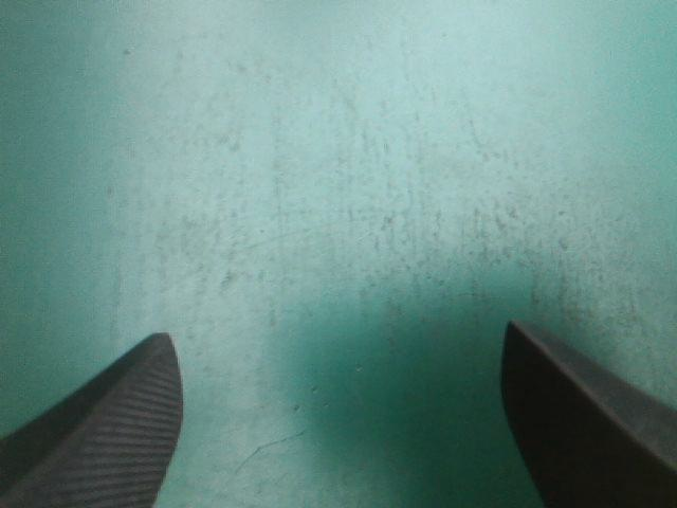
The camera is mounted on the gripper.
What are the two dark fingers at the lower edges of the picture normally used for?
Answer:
Grasping and holding objects
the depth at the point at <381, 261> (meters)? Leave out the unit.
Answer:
0.340
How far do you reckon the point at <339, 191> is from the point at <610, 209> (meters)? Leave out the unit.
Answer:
0.244
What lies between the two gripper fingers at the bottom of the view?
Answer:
A bare patch of green surface
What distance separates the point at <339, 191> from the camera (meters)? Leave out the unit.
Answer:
0.342
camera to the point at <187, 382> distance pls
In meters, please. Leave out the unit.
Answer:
0.276
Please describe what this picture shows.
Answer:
The picture shows a close, slightly blurred view of a worn teal-green surface with dark specks and scuffs, with two dark gripper fingers at the lower left and lower right edges.
